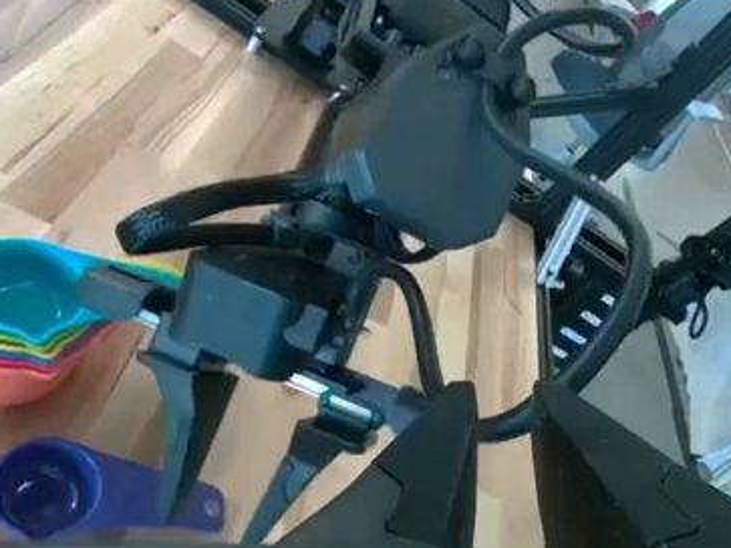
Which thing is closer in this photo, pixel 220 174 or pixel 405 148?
pixel 405 148

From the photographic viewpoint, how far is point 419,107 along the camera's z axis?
21.7cm

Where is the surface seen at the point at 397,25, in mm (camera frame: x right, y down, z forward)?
(15, -109, 291)

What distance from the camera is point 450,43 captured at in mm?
222

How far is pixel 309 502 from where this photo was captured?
1.468 feet

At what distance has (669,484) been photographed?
6.5cm

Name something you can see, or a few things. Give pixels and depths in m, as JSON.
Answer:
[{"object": "purple cup", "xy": [47, 486], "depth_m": 0.368}]

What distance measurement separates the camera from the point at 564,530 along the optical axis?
3.32 inches

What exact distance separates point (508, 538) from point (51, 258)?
387 mm

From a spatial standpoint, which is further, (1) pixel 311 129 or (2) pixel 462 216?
(1) pixel 311 129

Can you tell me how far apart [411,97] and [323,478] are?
1.061ft

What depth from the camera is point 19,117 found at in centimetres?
52.4

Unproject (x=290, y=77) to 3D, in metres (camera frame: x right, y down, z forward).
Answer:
(-0.081, -0.221, 0.762)

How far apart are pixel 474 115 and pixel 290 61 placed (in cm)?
57.7

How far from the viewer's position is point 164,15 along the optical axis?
702mm

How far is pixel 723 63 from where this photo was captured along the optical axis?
657 millimetres

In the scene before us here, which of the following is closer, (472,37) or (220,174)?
(472,37)

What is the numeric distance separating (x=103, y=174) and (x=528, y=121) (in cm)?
39.5
